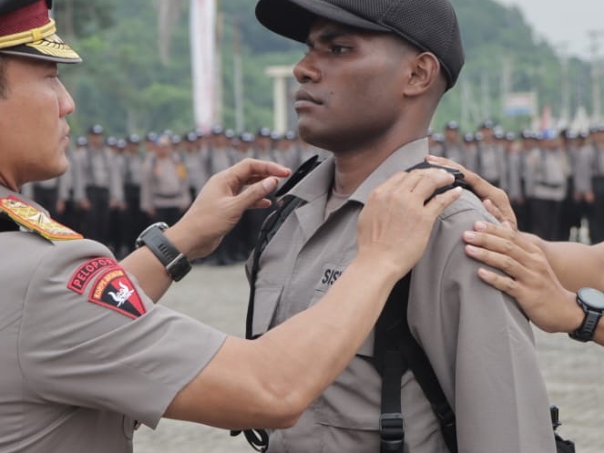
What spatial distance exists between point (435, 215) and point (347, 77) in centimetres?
34

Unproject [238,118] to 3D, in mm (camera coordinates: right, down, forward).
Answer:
(-2389, -4067, 63860)

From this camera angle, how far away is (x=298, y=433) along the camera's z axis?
9.13 ft

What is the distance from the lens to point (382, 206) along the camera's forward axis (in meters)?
2.59

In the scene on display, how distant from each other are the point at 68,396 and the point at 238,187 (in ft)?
2.84

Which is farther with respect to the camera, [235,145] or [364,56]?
[235,145]

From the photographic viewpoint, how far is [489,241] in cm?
263

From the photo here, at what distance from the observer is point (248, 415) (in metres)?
2.44

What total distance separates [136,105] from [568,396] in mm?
57796

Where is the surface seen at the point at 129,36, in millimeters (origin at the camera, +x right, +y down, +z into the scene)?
(-7751, -8527, 76991)

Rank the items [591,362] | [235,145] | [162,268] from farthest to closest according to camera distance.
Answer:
[235,145] → [591,362] → [162,268]

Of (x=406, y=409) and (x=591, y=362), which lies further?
(x=591, y=362)

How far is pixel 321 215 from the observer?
2.95m

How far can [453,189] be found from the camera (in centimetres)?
266

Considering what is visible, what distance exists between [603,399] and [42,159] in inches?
366

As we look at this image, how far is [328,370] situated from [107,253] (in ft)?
1.21

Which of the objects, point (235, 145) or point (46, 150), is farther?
point (235, 145)

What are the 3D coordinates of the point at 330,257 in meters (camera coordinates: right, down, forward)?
(0.05, 0.05, 2.87)

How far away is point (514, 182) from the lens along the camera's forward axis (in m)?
27.1

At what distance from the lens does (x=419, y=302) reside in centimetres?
268

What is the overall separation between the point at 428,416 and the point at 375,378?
11 centimetres

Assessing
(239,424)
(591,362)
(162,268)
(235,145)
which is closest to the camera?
(239,424)

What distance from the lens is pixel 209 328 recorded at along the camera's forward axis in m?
2.61
